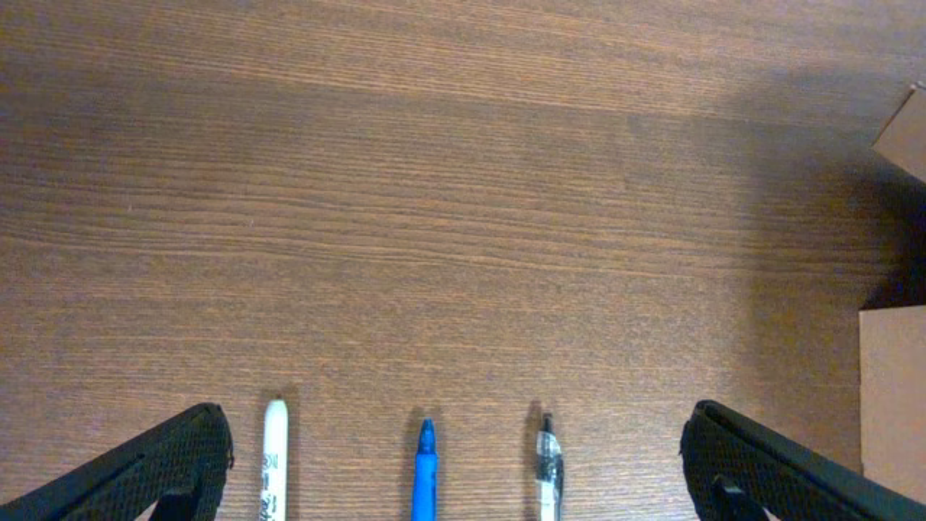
forward distance from fingertips along the gripper's axis to the marker located at (278, 417)	10.3 cm
fingertip-to-blue pen displacement	1.9 cm left, then 11.7 cm down, then 9.4 cm forward
end effector lateral offset to the marker located at (278, 417)	9.2 cm left
